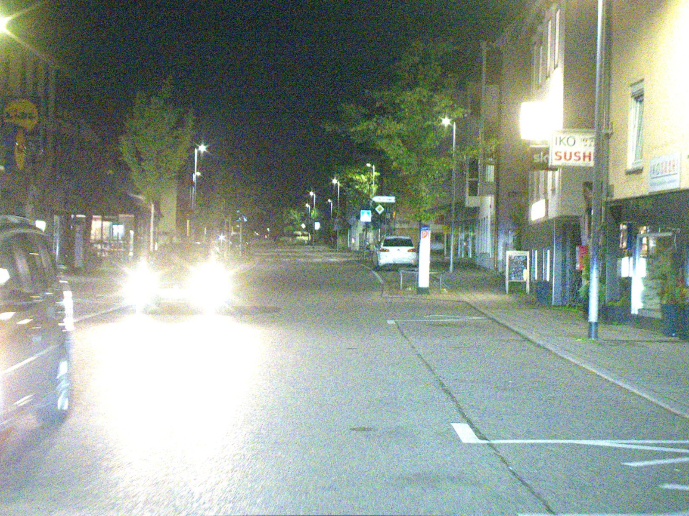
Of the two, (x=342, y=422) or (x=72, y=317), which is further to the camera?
(x=342, y=422)

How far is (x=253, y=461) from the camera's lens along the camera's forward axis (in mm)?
10256

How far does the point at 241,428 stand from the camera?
1191 cm

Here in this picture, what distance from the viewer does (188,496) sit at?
29.3ft

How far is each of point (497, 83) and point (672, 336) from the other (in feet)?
108

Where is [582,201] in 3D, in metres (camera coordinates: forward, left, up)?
(33.51, -5.39, 1.26)

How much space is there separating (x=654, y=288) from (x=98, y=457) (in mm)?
16608

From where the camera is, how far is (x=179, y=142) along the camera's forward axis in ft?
136

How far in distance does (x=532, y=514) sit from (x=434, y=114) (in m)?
32.9

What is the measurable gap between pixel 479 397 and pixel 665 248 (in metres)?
11.8

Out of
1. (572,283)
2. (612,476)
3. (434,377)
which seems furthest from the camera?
(572,283)

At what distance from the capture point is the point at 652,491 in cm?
919

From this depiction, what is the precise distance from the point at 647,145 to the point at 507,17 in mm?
30070

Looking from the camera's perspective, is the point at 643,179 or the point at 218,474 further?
the point at 643,179

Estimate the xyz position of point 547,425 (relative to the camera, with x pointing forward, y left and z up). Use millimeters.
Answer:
(12434, -1708, -1398)

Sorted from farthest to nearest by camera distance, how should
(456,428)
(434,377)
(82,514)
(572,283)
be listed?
(572,283) → (434,377) → (456,428) → (82,514)

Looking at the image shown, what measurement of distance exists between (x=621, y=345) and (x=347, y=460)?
11.2 metres

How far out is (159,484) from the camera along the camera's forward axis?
924 centimetres

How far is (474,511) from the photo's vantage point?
8.48 meters

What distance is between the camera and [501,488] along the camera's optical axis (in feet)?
30.3

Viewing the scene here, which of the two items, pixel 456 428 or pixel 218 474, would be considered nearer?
pixel 218 474

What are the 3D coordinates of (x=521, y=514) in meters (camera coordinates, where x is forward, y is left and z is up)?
(8.40, -1.00, -1.45)

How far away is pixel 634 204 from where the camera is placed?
26.3 m
